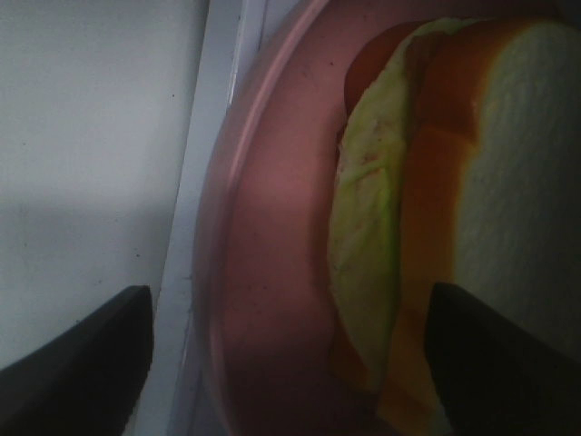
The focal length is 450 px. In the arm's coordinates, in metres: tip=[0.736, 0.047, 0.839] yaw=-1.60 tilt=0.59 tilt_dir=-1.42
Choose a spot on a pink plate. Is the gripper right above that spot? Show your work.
Pink plate: at (273, 273)
Where the gripper would land: (227, 271)
Gap right in the image: about 0.018 m
Gap up in the image: about -0.005 m
Image right, in the arm's axes = (cos(yaw), sin(yaw)) = (cos(-1.60), sin(-1.60)) = (-0.029, -1.000)
Image up, in the arm's axes = (-sin(yaw), cos(yaw)) = (1.000, -0.029)
Move = gap right * image right + gap up * image up = 0.018 * (-0.029, -1.000) + (-0.005) * (1.000, -0.029) = (-0.006, -0.018) m
Target = tip + move = (0.736, 0.047) + (-0.006, -0.018) = (0.730, 0.029) m
Length of the move = sqrt((-0.006)^2 + (-0.018)^2) = 0.019 m
Lined up (within 0.02 m)? 0.019 < 0.02, so yes
